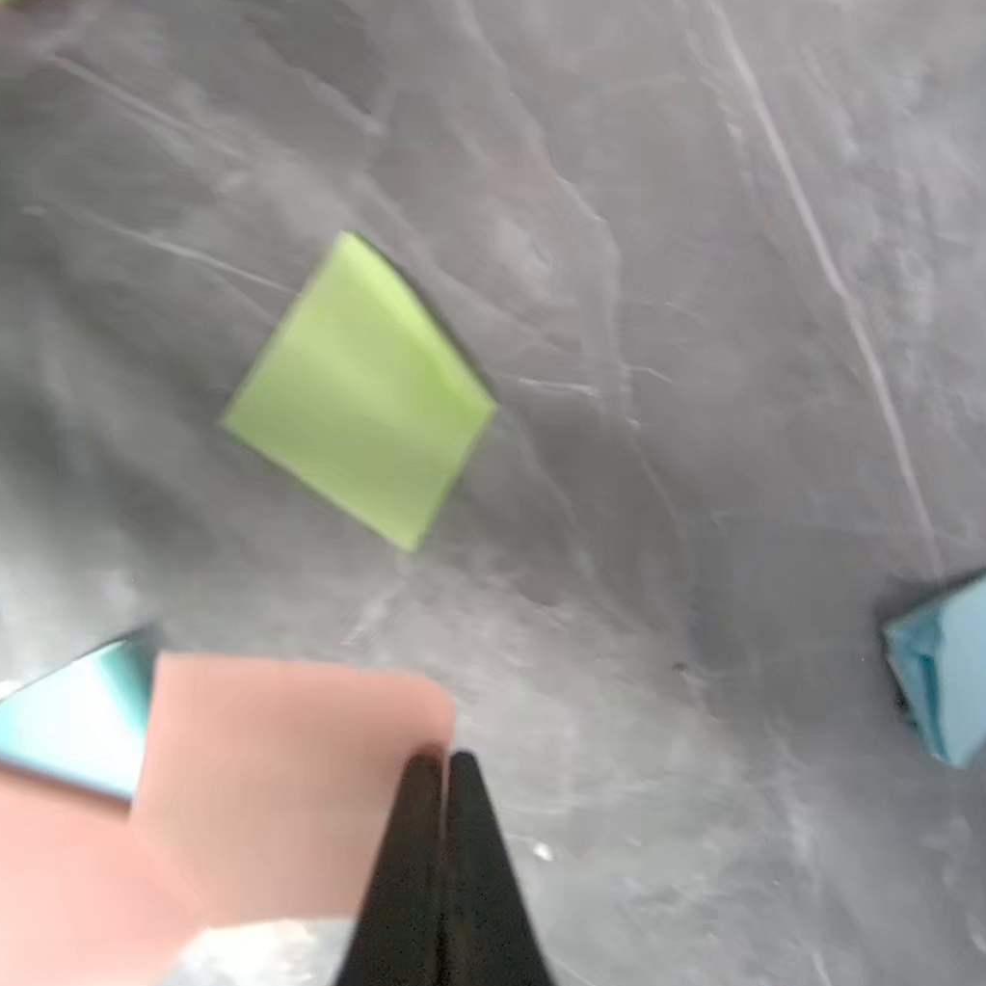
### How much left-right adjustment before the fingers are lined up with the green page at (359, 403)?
It's 23 millimetres to the left.

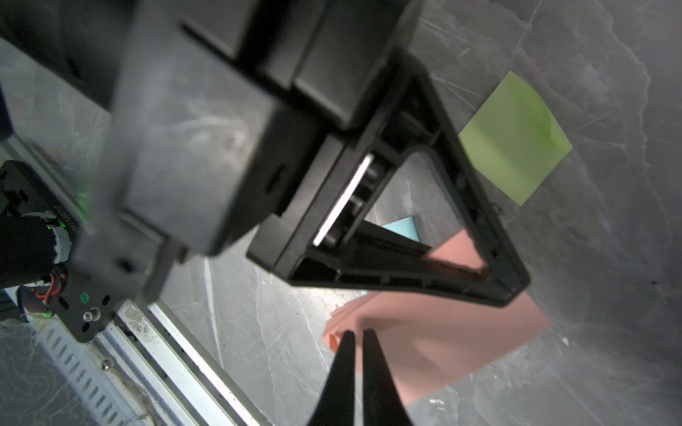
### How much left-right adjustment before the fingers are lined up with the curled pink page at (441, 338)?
It's 34 millimetres to the right.

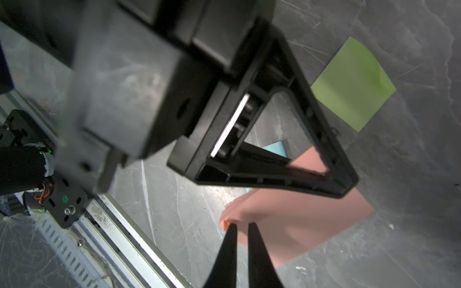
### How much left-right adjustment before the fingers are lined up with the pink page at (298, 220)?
It's 35 millimetres to the right.

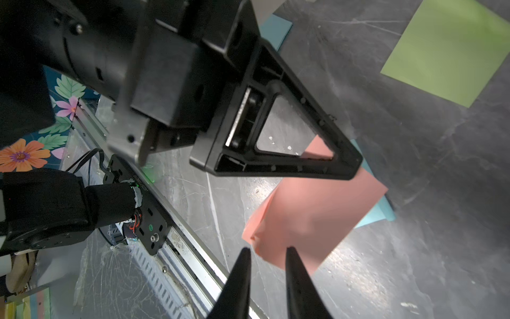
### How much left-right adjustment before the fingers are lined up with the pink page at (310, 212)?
It's 28 millimetres to the right.

